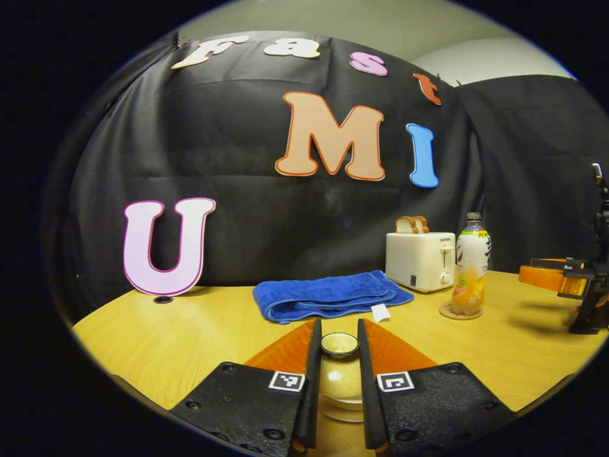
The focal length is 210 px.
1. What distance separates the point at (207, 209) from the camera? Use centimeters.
52.5 cm
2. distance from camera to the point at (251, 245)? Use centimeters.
55.9 cm
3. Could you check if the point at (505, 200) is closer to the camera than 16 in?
No
